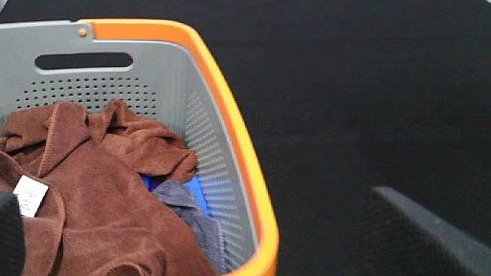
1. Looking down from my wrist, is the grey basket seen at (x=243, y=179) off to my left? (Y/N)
N
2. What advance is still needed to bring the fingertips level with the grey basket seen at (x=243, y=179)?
~208 mm
